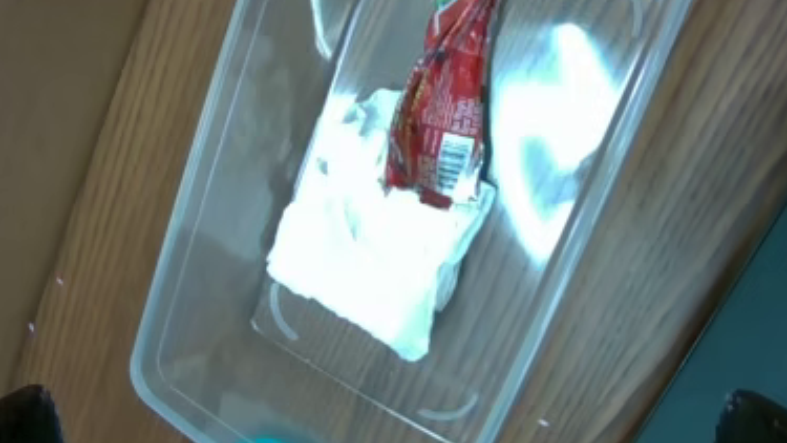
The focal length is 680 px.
Decreasing the gripper's distance from the red wrapper requires a lateral move to the right.
The displacement taking the red wrapper at pixel (x=435, y=160) to the white napkin at pixel (x=370, y=248), expressed in the camera's left/right, up/down and forward/back, is 35mm left, 50mm down and 32mm forward.
